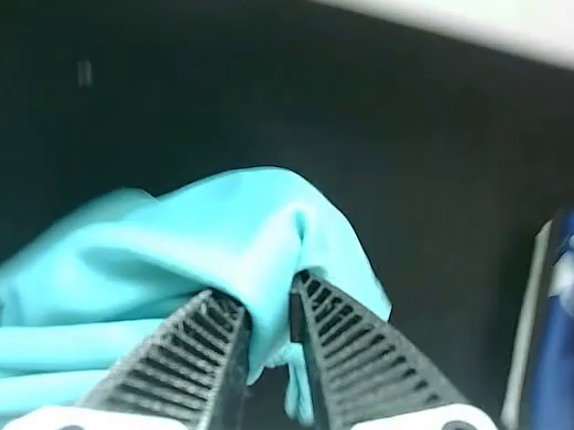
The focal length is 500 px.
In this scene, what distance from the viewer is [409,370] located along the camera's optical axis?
0.09 metres

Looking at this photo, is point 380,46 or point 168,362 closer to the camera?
point 168,362

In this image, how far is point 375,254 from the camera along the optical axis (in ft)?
1.09

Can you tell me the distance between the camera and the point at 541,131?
0.36 metres

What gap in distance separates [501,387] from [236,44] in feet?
1.00

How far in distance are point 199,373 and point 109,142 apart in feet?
0.98

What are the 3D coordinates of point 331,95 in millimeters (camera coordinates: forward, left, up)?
(367, -33, 90)

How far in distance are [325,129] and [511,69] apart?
0.15 m

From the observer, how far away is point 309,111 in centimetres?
36.5

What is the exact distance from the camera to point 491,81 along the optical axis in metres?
0.37

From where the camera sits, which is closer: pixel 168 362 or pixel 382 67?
pixel 168 362

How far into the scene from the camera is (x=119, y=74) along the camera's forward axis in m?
0.38

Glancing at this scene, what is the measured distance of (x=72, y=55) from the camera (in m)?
0.38

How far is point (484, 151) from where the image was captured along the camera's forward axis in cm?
35.2

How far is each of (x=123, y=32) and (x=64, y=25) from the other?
0.04 m

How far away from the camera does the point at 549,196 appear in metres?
0.34

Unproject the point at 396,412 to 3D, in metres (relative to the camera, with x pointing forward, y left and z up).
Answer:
(0.083, -0.018, -0.033)

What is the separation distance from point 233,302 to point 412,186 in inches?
9.84

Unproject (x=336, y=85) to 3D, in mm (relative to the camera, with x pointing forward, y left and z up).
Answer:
(369, -37, 98)

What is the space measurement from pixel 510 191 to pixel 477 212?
29 millimetres
